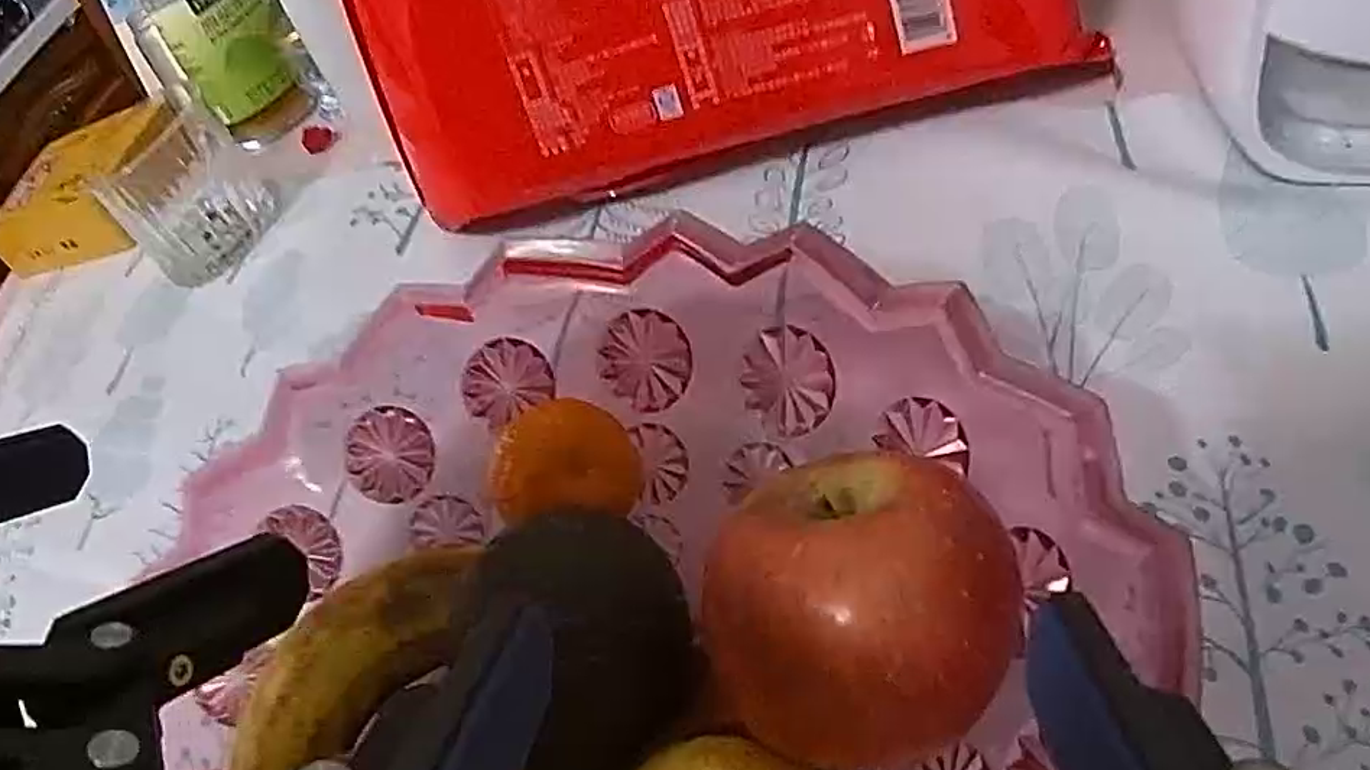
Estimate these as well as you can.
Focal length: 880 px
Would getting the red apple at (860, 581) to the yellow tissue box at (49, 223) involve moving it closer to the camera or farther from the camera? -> farther
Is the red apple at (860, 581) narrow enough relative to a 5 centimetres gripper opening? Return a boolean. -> false
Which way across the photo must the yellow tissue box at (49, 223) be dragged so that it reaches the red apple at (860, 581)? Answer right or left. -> right
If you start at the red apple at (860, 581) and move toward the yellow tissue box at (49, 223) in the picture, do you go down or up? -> up
